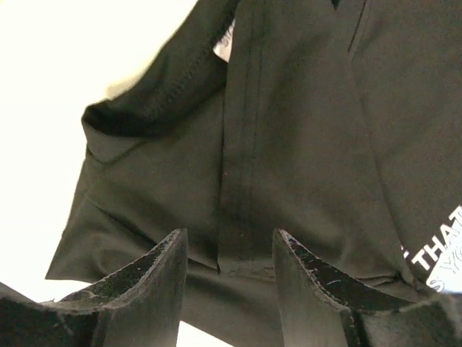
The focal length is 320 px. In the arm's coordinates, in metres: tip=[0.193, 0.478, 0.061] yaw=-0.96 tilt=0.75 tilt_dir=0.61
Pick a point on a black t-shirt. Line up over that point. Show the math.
Black t-shirt: at (340, 132)
Where the gripper would land: (228, 221)
Gap right in the image ~ 0.060 m
Gap up in the image ~ 0.047 m
Image right, in the arm's axes = (cos(yaw), sin(yaw)) = (cos(-0.96), sin(-0.96)) = (0.574, -0.819)
Image up, in the arm's axes = (-sin(yaw), cos(yaw)) = (0.819, 0.574)
Move = gap right * image right + gap up * image up = 0.060 * (0.574, -0.819) + 0.047 * (0.819, 0.574) = (0.073, -0.022) m
Goal = tip + move = (0.193, 0.478) + (0.073, -0.022) = (0.266, 0.456) m
Distance to move = sqrt(0.073**2 + (-0.022)**2) = 0.076 m
Lined up already (within 0.02 m)? 0.076 >= 0.02, so no
